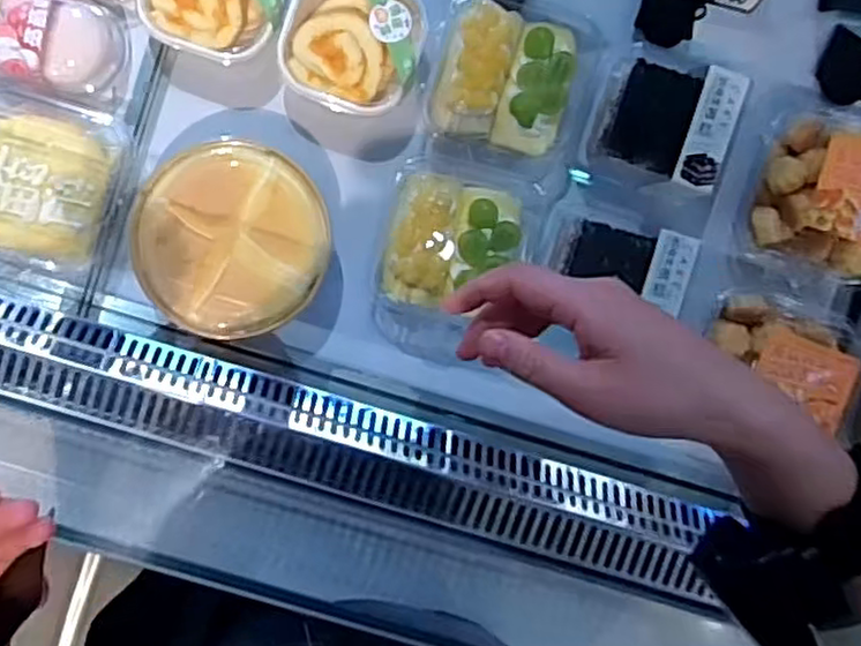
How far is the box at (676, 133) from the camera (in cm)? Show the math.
Opposite edges: (601, 98), (732, 142)
True span: about 11.8 cm
Span in pixels = sqrt((732 - 601)^2 + (142 - 98)^2) = 138 px
Focal length: about 770 px
Distance = focal length * true span / span in pixels = 770 * 11.8 / 138 = 65.8 cm
